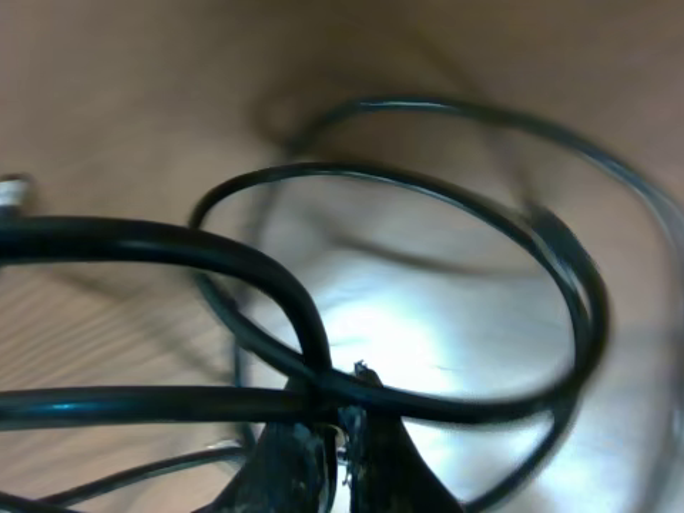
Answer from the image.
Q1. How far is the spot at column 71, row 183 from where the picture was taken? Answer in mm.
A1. 164 mm

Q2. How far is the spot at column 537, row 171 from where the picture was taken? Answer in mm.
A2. 148 mm

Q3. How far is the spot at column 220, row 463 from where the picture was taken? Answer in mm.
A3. 192 mm

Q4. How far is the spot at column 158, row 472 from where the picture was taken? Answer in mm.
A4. 196 mm

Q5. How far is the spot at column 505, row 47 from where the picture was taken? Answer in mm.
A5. 139 mm

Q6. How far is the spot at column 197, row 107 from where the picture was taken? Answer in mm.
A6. 153 mm

